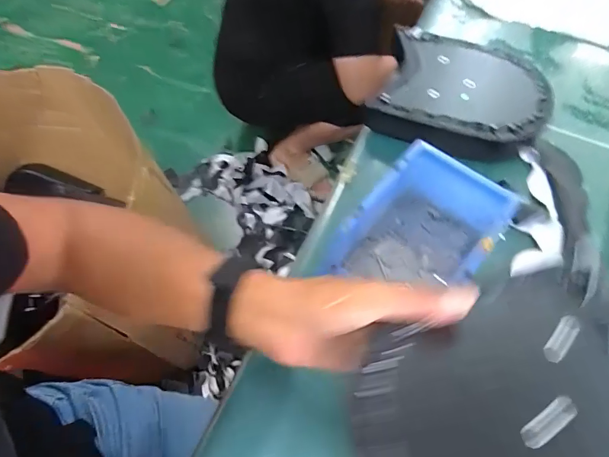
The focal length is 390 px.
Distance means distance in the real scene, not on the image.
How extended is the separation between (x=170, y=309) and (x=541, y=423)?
0.242m

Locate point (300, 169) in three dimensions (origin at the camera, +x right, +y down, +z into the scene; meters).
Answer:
(-0.012, -0.205, 1.372)

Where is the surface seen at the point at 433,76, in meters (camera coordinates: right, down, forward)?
(0.165, -0.193, 0.493)

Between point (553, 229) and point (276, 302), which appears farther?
point (553, 229)

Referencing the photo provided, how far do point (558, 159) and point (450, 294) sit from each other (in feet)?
1.242

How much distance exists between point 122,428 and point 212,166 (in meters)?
1.020

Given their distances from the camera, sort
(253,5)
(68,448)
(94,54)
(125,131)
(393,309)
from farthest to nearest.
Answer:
(94,54)
(253,5)
(125,131)
(68,448)
(393,309)

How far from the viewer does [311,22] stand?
1.242m

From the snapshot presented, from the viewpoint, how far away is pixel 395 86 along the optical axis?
49.3 cm

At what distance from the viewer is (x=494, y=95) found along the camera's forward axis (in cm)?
48.3

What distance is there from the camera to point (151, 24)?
1.767 meters

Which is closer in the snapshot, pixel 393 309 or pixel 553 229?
pixel 393 309

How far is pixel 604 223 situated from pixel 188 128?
1.328 metres

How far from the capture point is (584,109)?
21.76 inches

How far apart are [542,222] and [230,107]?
1.170m

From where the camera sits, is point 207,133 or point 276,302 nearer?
point 276,302

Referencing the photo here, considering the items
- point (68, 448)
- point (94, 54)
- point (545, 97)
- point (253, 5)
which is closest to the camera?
point (68, 448)

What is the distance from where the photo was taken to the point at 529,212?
1.425 feet

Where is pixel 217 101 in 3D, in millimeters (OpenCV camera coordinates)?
(-318, -463, 1447)

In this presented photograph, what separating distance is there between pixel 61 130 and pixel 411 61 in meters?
0.924

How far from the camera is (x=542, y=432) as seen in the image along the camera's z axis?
19.0 cm

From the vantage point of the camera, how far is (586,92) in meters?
0.563

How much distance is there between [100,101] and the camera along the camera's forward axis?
96.7 cm
